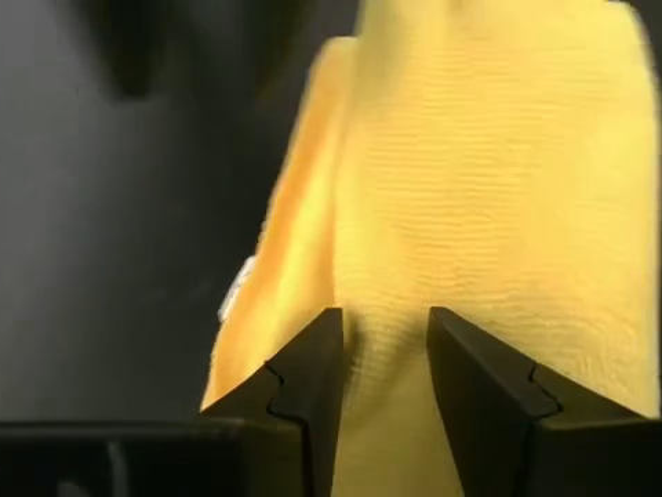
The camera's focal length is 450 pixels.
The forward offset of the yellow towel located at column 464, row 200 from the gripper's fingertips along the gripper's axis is 1.8 cm.
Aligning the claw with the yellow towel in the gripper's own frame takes 2.0 cm to the right and 2.8 cm up.
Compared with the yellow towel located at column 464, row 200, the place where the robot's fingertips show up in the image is lower.
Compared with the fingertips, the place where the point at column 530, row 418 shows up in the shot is lower.
